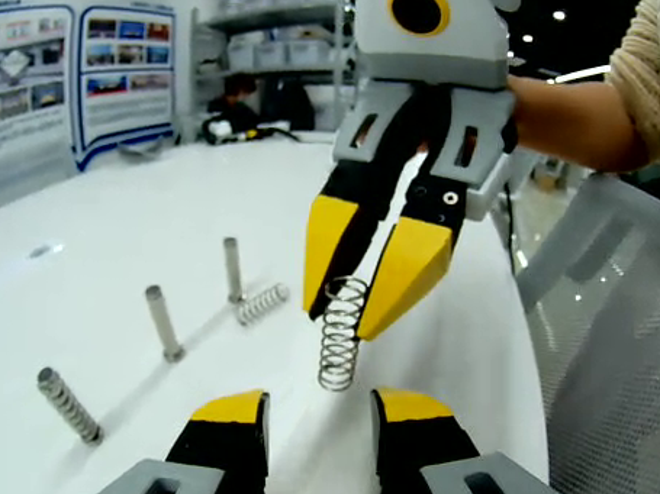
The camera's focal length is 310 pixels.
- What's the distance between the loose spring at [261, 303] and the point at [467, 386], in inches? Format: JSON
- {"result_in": 6.7}
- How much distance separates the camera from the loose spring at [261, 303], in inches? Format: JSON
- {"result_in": 9.7}
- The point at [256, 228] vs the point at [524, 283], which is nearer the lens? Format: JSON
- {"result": "point at [524, 283]"}
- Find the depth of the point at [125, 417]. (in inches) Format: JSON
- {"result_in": 5.3}
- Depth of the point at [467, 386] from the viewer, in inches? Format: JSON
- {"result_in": 7.1}
